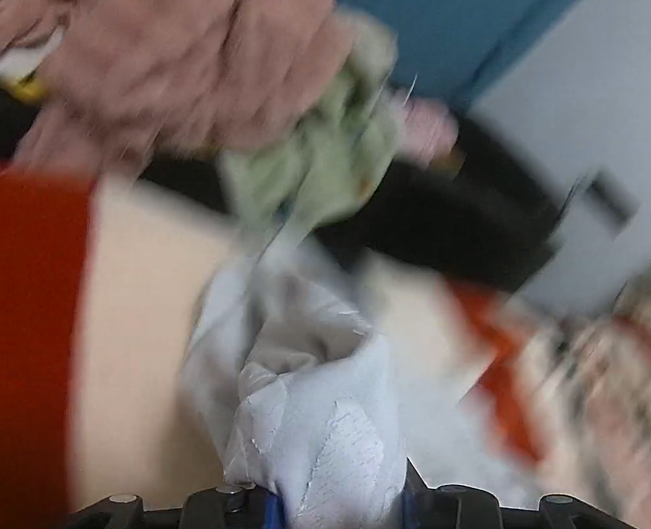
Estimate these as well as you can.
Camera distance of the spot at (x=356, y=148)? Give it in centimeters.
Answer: Somewhere near 91 cm.
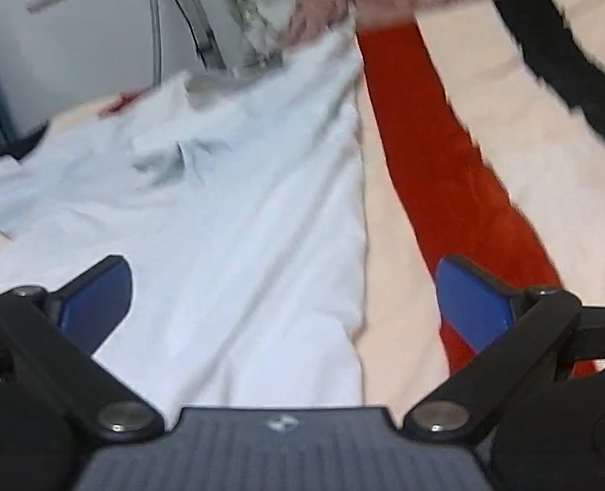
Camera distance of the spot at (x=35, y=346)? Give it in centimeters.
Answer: Somewhere near 7 cm.
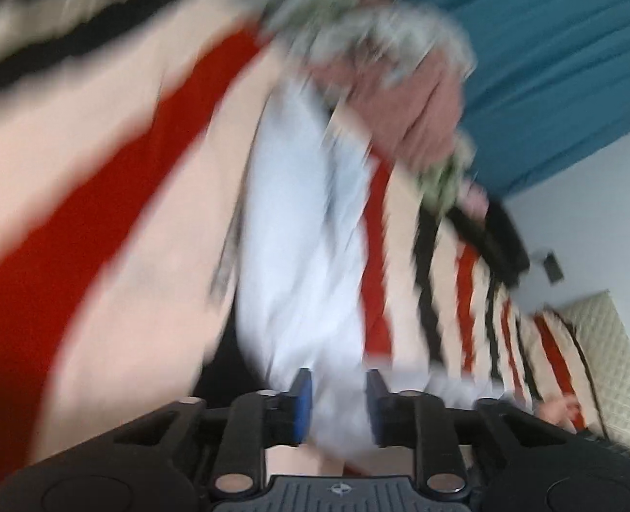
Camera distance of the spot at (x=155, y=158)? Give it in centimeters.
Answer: Somewhere near 34 cm.
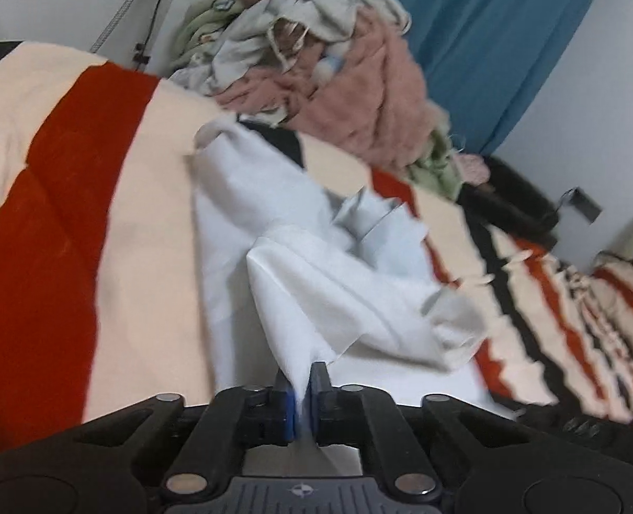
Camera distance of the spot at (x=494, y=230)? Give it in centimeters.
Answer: Somewhere near 65 cm.
